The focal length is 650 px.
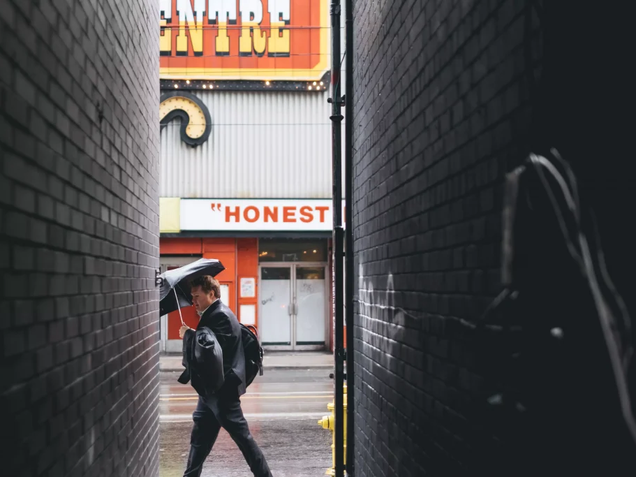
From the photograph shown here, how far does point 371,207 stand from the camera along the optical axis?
476 centimetres

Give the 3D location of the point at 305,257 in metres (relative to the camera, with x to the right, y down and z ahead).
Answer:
(-0.33, 0.49, 17.09)

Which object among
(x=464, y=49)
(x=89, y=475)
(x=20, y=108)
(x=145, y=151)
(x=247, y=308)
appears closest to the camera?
(x=20, y=108)

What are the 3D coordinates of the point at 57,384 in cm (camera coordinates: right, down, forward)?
(-109, 61, 274)

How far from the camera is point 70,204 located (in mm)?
2959

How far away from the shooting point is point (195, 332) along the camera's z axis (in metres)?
5.64

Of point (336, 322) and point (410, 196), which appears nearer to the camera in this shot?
point (410, 196)

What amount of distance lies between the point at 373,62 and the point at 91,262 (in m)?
2.55

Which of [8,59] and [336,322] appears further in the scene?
[336,322]

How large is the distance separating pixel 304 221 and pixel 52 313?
1349 cm

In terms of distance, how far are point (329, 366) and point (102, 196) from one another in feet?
38.9

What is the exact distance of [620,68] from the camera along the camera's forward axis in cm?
170

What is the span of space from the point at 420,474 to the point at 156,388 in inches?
116

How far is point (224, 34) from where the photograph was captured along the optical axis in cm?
1641

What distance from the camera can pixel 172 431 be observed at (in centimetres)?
863

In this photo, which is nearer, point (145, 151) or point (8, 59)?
point (8, 59)

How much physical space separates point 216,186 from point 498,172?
564 inches

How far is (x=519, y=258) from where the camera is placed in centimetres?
211

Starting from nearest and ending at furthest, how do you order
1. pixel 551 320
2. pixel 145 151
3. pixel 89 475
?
pixel 551 320 → pixel 89 475 → pixel 145 151

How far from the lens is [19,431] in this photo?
2293 millimetres

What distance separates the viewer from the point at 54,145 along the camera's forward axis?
107 inches

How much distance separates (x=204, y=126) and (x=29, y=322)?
14427 millimetres

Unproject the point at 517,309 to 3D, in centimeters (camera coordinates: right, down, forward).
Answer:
(66, 23, 216)
